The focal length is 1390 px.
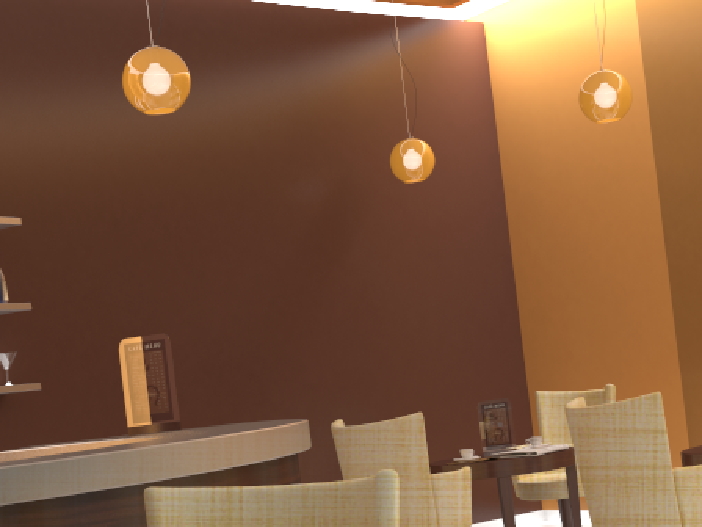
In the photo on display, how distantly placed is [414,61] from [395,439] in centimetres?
371

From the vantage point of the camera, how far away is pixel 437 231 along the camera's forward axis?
10.1 m

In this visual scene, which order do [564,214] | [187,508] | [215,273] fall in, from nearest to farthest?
[187,508] < [215,273] < [564,214]

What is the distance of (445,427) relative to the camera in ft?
32.4

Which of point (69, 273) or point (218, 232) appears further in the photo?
point (218, 232)

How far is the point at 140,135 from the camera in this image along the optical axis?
28.0 feet

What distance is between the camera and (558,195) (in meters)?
10.0

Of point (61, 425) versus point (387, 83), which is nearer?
point (61, 425)

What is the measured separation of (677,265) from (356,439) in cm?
287

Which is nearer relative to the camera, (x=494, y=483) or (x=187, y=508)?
(x=187, y=508)

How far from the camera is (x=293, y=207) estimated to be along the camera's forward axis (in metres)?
9.33

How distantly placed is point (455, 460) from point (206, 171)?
246 centimetres

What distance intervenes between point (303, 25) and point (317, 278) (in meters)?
1.73

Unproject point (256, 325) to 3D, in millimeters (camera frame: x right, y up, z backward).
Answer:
(-610, -401, -8970)

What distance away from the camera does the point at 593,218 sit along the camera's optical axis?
9.77 m

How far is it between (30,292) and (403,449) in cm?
222

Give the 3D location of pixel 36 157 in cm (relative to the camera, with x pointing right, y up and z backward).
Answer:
(-175, 58, -788)

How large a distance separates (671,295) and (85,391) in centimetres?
390

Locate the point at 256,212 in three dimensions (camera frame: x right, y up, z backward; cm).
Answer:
(-61, 33, -911)

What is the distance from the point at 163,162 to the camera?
8637 millimetres

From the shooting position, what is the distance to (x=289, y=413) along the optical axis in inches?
356

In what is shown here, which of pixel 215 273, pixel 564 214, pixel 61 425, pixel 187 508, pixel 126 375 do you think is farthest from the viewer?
pixel 564 214

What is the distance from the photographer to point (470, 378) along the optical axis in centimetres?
1008
